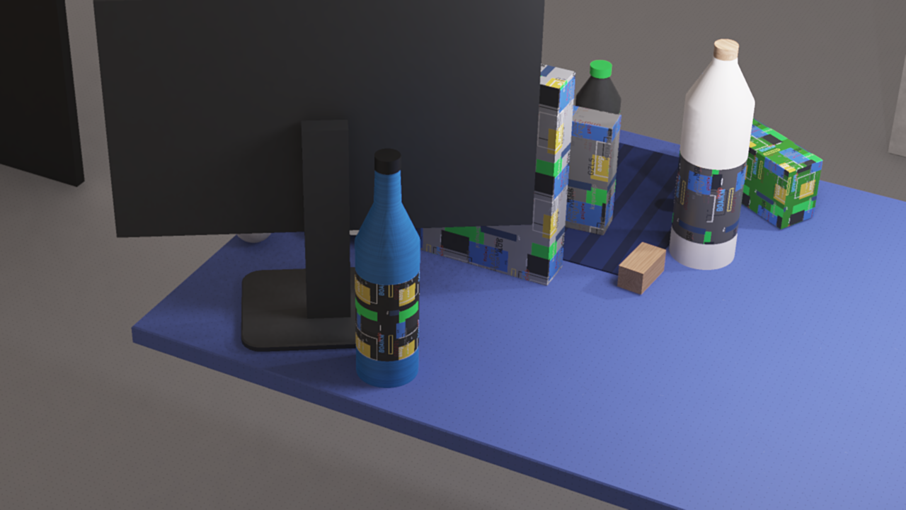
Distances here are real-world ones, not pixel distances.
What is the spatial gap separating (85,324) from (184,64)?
1.807 m

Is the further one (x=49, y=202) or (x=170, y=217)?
(x=49, y=202)

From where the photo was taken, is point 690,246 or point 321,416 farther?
point 321,416

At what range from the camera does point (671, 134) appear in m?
4.465

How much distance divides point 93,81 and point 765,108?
1777mm

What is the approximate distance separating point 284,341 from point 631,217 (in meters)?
0.555

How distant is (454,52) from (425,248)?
0.384 m

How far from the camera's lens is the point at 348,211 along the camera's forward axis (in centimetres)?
211.5

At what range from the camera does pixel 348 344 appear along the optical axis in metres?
2.157

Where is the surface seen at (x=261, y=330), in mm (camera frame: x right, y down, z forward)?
(-238, 94, 2174)

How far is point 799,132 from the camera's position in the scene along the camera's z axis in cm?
448.6

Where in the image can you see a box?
[780, 178]

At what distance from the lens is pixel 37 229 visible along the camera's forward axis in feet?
13.205

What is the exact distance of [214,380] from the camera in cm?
356.8

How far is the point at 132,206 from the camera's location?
2114 millimetres

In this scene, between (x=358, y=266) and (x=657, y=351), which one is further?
(x=657, y=351)

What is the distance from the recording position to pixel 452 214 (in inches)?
85.16

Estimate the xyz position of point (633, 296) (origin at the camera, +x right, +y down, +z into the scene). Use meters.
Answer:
(0.235, 0.054, 2.271)

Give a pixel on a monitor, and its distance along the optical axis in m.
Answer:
[313,129], 2.052 m
